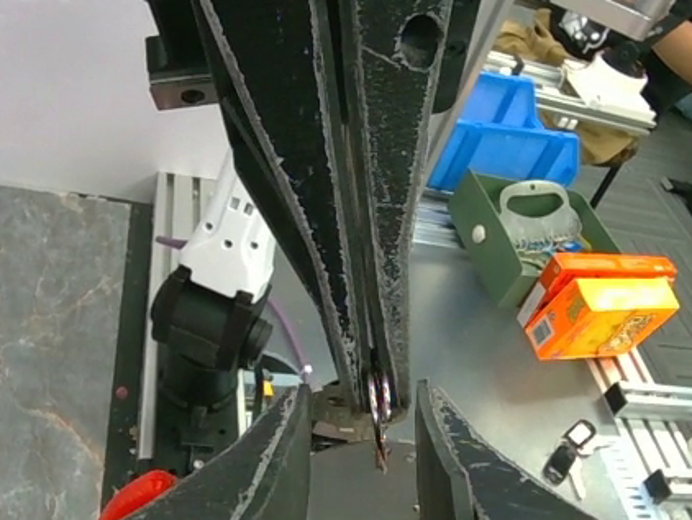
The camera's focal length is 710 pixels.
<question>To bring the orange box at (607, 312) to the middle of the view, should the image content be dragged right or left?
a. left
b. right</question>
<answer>a. left</answer>
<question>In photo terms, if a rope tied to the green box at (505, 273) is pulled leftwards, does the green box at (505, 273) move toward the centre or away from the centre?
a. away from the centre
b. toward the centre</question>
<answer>b. toward the centre</answer>
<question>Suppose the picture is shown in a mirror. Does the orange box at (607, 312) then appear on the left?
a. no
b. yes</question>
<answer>b. yes</answer>
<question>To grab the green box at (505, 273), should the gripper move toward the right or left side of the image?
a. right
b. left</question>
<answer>a. right</answer>
